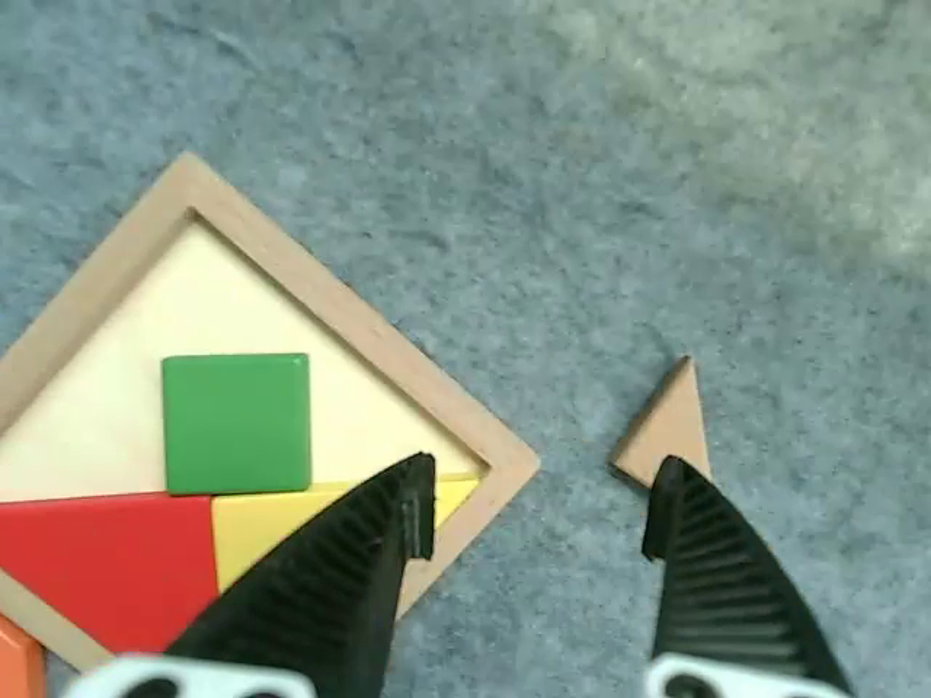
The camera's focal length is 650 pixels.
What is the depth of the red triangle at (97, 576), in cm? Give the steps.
Physical size ≈ 4.9 cm
Edges: (18, 581), (215, 569)
Size in the image = √((215 - 18)² + (581 - 569)²) = 197 px
Distance = focal length × physical size / size in the image = 650 × 4.9 / 197 = 16.2 cm
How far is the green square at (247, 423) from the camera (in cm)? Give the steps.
Physical size ≈ 3.5 cm
Edges: (165, 426), (309, 421)
Size in the image = √((309 - 165)² + (426 - 421)²) = 144 px
Distance = focal length × physical size / size in the image = 650 × 3.5 / 144 = 15.8 cm
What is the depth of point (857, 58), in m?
0.17
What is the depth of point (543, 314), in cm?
17.6
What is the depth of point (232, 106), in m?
0.17
